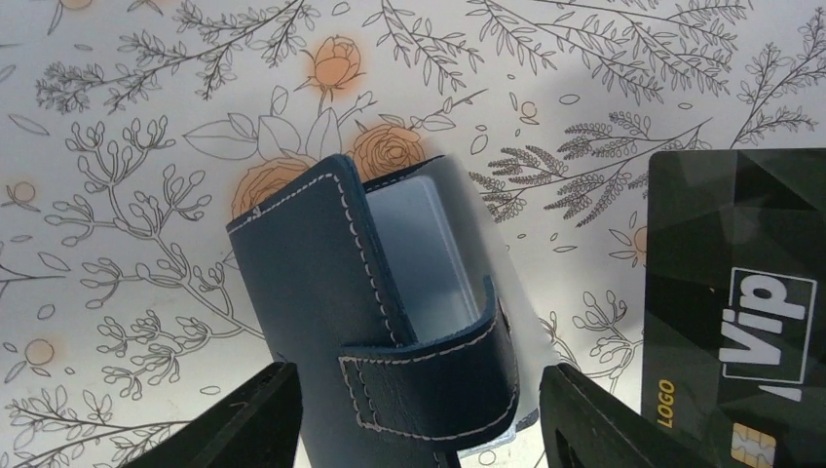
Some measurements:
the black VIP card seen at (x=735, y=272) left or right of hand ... right
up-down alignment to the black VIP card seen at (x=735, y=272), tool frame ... up by 2cm
